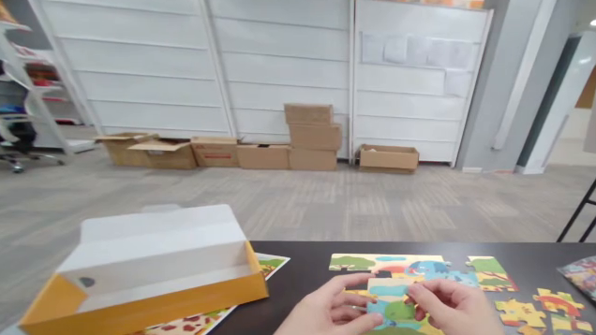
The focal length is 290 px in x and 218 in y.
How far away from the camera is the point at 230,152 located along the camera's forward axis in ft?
10.202

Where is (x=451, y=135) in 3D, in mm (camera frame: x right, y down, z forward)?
(1524, -466, 2839)

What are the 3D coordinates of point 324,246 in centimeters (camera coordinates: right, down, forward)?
(13.2, 57.0, 158.1)

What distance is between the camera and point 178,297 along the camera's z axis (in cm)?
37.7

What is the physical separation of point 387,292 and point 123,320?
1.022 feet

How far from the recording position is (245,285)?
391mm

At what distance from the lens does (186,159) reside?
10.230ft

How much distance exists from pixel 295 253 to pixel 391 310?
1.379m

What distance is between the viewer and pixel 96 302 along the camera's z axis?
17.57 inches

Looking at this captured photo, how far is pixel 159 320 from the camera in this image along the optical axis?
1.226ft

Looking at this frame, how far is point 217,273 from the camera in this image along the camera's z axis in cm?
46.4

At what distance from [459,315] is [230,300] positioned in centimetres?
30.2

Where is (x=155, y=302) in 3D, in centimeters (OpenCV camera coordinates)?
(-16.9, 21.5, 37.4)

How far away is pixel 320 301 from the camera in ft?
0.826

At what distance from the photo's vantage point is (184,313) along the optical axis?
37.9cm
